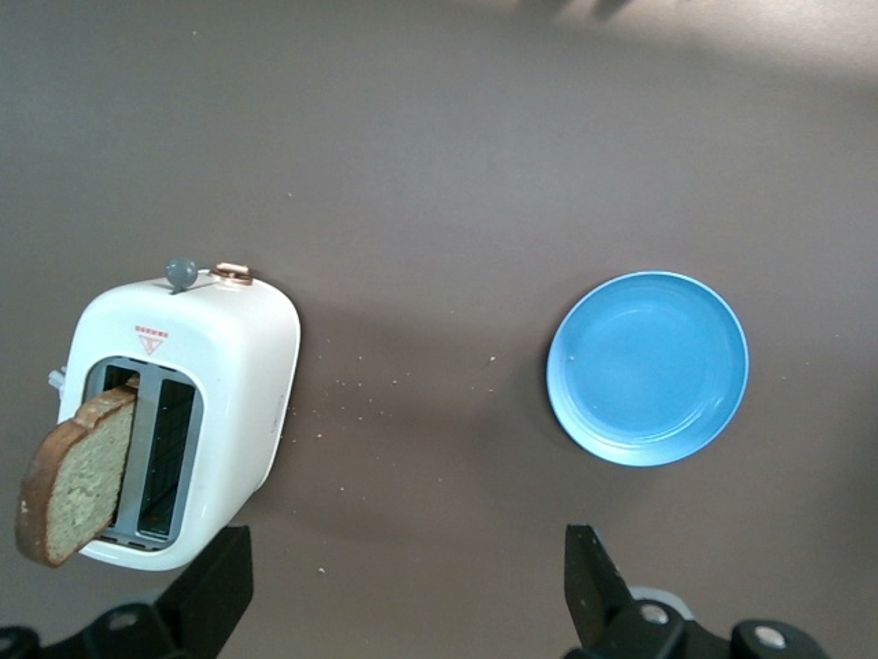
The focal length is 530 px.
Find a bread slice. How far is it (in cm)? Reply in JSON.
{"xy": [76, 474], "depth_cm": 34.3}
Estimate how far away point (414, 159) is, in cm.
51.4
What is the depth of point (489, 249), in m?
0.53
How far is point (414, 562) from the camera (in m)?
0.58
